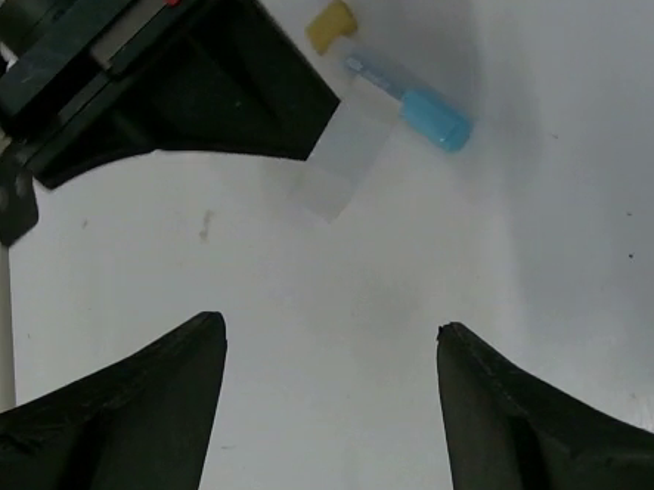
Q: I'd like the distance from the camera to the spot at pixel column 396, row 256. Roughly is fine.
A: 15 inches
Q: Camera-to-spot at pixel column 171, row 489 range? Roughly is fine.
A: 4 inches
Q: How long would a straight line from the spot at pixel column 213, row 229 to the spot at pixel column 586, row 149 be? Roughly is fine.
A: 11 inches
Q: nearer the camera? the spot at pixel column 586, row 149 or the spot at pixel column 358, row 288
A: the spot at pixel column 586, row 149
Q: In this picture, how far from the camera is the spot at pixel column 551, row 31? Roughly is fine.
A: 13 inches
